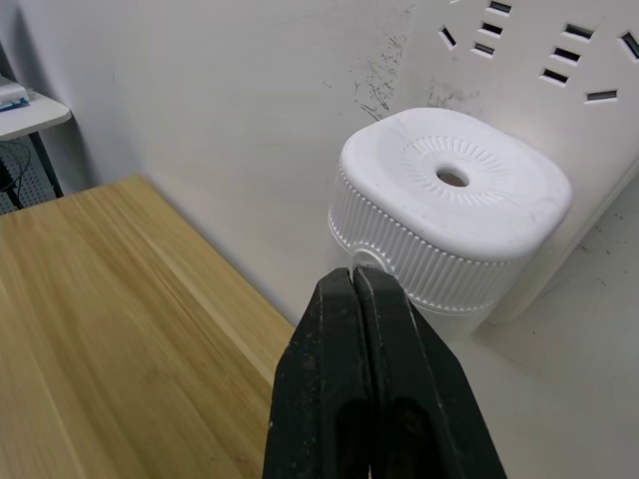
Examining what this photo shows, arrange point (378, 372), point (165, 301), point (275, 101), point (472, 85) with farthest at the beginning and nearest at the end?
point (165, 301)
point (275, 101)
point (472, 85)
point (378, 372)

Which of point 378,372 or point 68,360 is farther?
point 68,360

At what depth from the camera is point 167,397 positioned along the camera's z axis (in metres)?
0.320

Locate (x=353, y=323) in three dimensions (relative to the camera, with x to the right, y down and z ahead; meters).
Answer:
(0.006, 0.015, 0.069)

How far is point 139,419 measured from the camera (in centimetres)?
30.5

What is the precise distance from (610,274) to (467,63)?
0.285 feet

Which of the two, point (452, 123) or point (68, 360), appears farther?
point (68, 360)

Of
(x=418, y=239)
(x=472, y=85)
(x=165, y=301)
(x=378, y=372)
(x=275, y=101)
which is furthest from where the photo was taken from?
(x=165, y=301)

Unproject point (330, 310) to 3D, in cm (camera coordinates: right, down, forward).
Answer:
(0.2, 1.3, 7.3)

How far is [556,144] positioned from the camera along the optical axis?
0.378ft

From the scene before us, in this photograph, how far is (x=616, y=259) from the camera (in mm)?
130

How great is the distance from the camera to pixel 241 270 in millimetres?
446

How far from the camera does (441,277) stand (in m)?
0.093

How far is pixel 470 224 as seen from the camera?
0.092m

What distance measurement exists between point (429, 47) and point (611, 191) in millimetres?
73

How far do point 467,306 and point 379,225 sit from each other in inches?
1.18

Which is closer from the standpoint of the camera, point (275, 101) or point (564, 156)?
point (564, 156)

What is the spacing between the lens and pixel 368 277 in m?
0.080

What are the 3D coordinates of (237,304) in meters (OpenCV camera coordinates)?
(-0.087, 0.068, 0.398)

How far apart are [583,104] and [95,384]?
0.375 metres

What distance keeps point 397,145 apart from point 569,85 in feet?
0.164

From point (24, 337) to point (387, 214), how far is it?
0.393 meters

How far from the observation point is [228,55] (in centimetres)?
28.1
